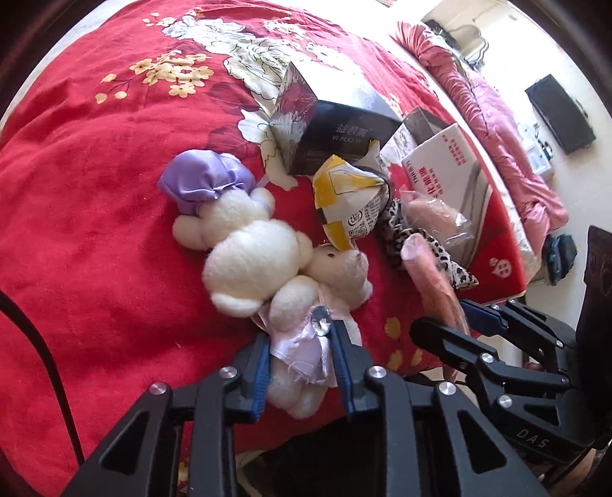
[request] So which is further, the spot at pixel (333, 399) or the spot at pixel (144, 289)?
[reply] The spot at pixel (333, 399)
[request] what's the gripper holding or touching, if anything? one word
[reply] Plush
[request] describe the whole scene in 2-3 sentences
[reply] Two small cream plush toys, one with a purple satin piece on its head and one in a pale pink satin outfit, lie on red floral fabric in front of a black gripper. Beside them are a dark box, a crumpled yellow and white wrapper, some animal-print fabric and a red and white box. Pink fabric runs along the upper right edge, with a pale floor and some dark objects beyond it.
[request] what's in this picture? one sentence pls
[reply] A black robot gripper is closing on a small plush toy lying on a red floral bedspread, with boxes and other small items nearby.
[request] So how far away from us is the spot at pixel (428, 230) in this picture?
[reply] Around 15.4 cm
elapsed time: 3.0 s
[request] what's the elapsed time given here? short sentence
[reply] The elapsed time is 3.0 s.
